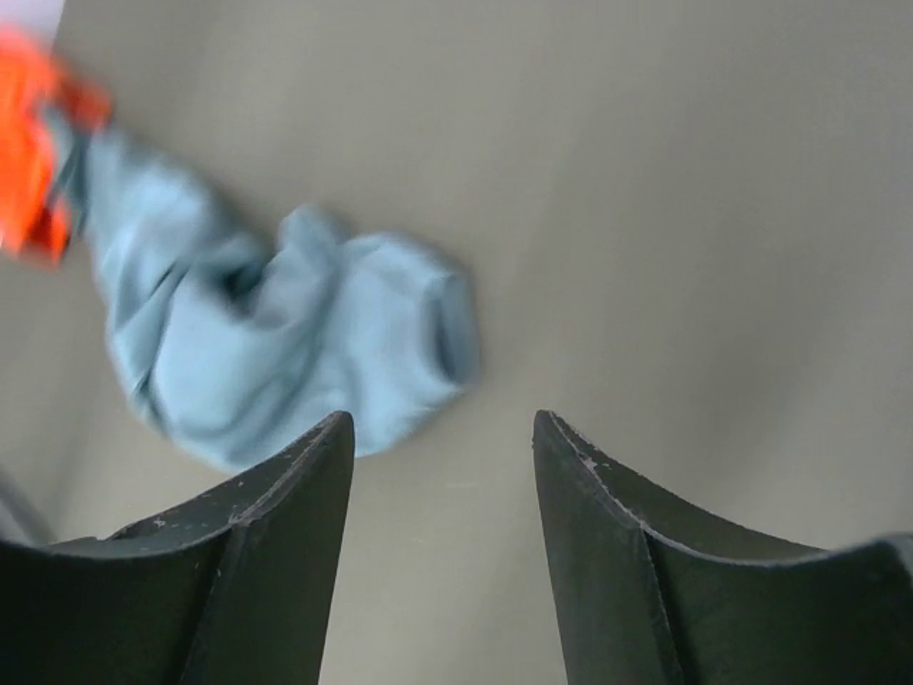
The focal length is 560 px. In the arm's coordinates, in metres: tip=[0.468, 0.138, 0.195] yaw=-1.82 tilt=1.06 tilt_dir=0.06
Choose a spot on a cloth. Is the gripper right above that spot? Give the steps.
Cloth: pixel (238, 341)
Where the gripper would land: (598, 415)
Offset right in the image ≈ -0.198 m
Offset up in the image ≈ 0.043 m
Image right, in the arm's axes = (cos(yaw), sin(yaw)) = (cos(-1.82), sin(-1.82)) = (-0.247, -0.969)
Image up, in the arm's axes = (-sin(yaw), cos(yaw)) = (0.969, -0.247)
Move = offset right × image right + offset up × image up = -0.198 × (-0.247, -0.969) + 0.043 × (0.969, -0.247) = (0.091, 0.181) m
Goal = tip + move = (0.468, 0.138) + (0.091, 0.181) = (0.559, 0.319) m
Length of the move = √(0.091² + 0.181²) = 0.203 m
Lined up (within 0.02 m)? 0.203 ≥ 0.02, so no
